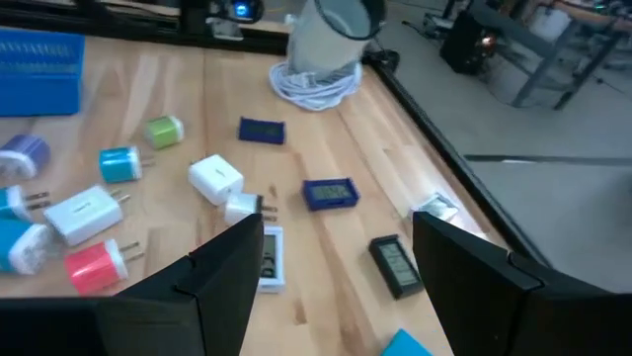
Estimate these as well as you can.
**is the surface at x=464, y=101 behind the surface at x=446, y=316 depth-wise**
yes

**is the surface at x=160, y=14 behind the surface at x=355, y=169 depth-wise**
yes

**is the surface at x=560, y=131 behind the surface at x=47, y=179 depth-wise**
yes

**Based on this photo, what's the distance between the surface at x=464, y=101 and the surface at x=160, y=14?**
270.3 cm

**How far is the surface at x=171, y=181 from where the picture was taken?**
35.1 cm

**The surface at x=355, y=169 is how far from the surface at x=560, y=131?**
317.2 cm

